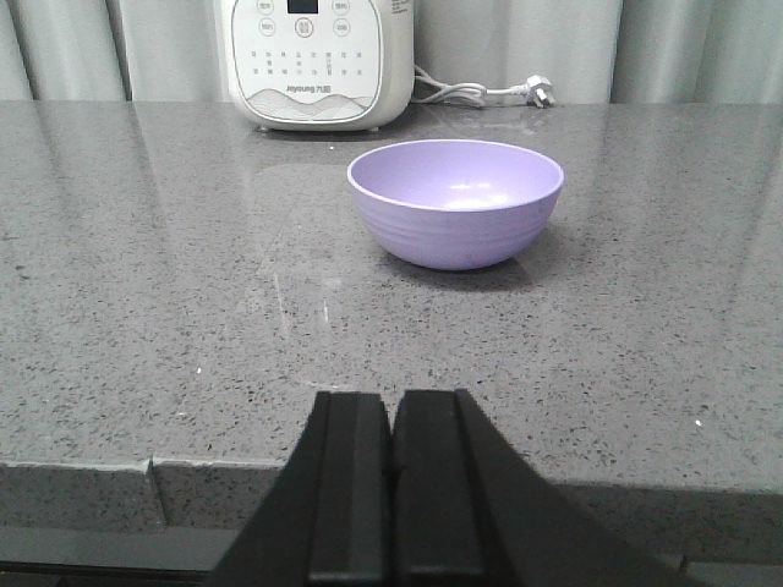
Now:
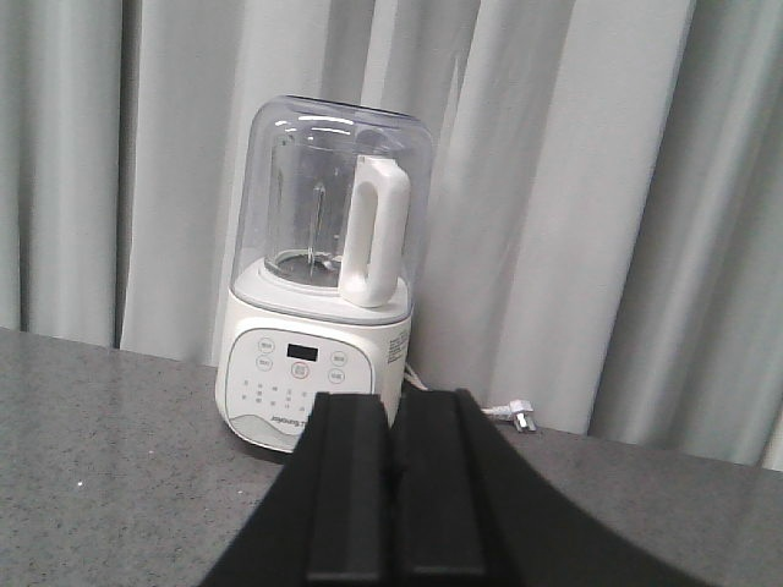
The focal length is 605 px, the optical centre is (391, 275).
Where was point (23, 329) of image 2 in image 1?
[36, 98]
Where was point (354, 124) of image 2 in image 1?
out of view
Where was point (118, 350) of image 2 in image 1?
[131, 102]
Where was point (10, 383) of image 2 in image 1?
[33, 126]
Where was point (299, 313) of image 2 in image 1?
out of view
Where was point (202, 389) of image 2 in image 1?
[219, 113]
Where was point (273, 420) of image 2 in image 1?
[289, 90]
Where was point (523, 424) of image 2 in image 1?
[542, 98]
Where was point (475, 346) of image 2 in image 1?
[485, 26]
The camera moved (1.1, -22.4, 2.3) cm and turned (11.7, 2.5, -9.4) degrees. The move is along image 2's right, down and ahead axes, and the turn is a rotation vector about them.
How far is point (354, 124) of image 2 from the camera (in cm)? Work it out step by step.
In image 1: out of view, so can't triangulate
Estimated depth: about 60.4 cm
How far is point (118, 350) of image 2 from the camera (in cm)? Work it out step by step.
In image 1: (131, 102)
Lens distortion: small
With the camera's turn undone = (131, 102) rotated by (-11.7, -2.5, 9.4) degrees = (132, 187)
Disparity in y = 187 - 350 = -163 px
Pixels from centre = 187 - 275 = -88 px
Depth = (focal length * move down - pixels from centre * move ahead) / disparity = (605 * (-22.4) - (-88) * 2.3) / (-163) = (-13552 - (-202.4)) / (-163) = -13349.6 / (-163) = 81.9 cm
